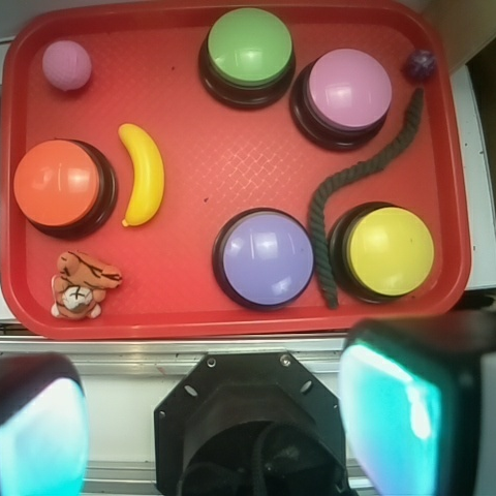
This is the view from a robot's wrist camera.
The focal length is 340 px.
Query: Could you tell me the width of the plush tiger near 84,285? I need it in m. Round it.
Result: 0.05 metres.
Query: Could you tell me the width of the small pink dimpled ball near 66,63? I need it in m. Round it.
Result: 0.04 metres.
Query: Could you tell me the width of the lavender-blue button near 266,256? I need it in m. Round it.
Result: 0.08 metres.
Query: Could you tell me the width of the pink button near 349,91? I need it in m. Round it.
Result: 0.07 metres.
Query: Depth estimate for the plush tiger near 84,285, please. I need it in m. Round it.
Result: 0.28 metres.
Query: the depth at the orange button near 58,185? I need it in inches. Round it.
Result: 11 inches.
